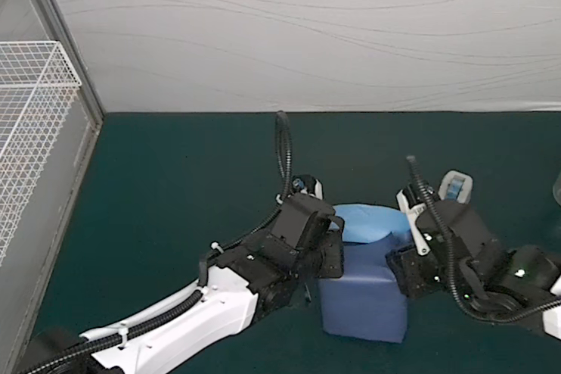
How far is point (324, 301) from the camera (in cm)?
85.0
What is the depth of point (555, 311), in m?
0.54
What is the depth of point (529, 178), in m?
1.08
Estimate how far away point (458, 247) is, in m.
0.60
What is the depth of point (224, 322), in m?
0.56
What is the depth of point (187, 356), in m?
0.53
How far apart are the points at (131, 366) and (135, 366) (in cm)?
0.3
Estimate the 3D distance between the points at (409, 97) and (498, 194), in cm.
29.4
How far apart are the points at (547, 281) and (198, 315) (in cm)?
35.1
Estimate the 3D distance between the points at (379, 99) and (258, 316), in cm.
72.4
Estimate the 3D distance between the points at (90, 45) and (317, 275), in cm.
73.7
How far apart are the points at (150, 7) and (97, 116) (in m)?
0.33
